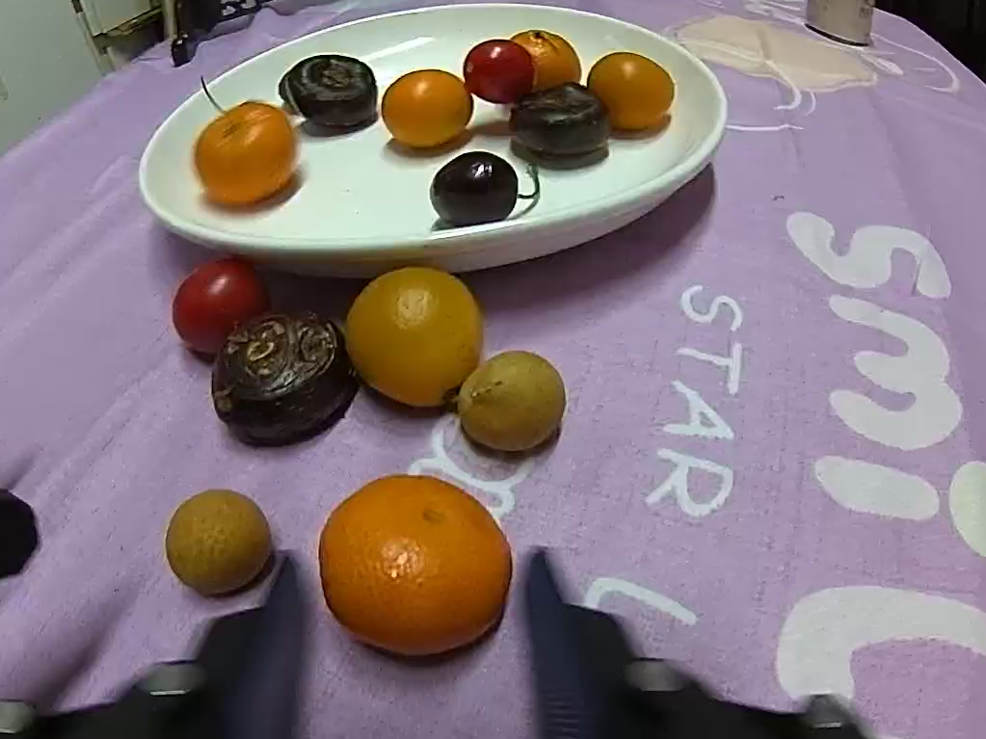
From this photo, how wide is the orange seen at (411, 553) in centimeters? Leave out the unit. 3.7
Between the red tomato seen at (218, 297) and the small pale can seen at (834, 10), which is at greater depth? small pale can
Which of these two is further from the camera: the white plate seen at (357, 214), the orange seen at (411, 553)? white plate
